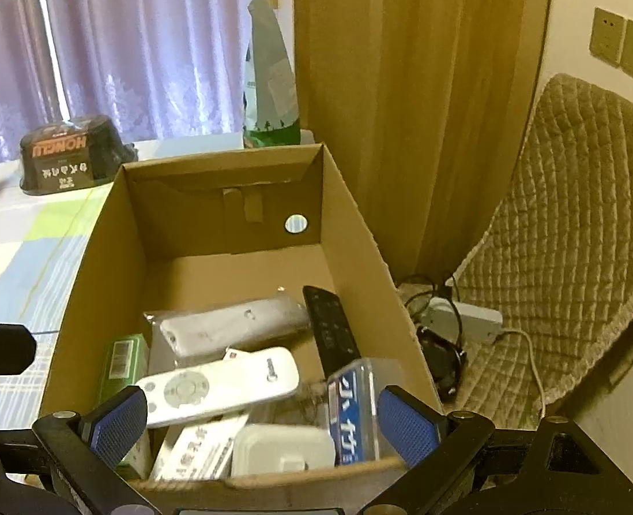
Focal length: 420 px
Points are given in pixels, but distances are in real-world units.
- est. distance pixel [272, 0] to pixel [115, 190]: 82 cm
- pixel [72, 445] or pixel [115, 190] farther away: pixel [115, 190]
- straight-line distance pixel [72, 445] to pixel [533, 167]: 83 cm
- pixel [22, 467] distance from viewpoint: 7 cm
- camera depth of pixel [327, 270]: 48 cm
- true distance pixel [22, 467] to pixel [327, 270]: 42 cm
